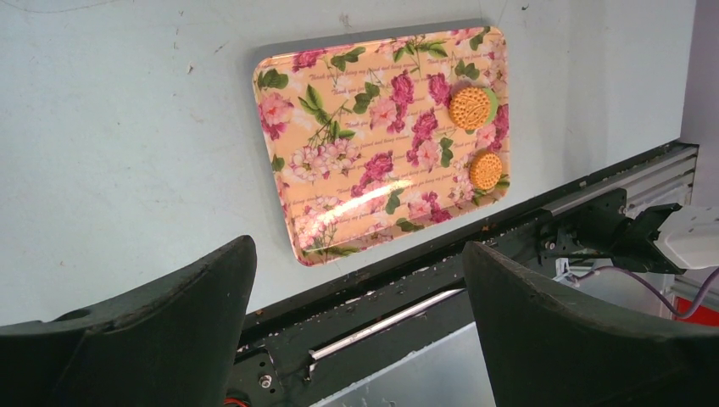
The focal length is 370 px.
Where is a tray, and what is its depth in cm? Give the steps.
Location: (370, 150)
Edges: (375, 42), (410, 232)
Apparent size = sqrt((410 - 375)**2 + (232 - 42)**2) = 193 px
Physical size ~ 21.3 cm
Distance from the camera = focal length * physical size / apparent size = 370 * 21.3 / 193 = 40.8 cm
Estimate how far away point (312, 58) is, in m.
0.34
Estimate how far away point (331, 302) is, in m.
0.43
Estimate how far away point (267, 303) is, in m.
0.40
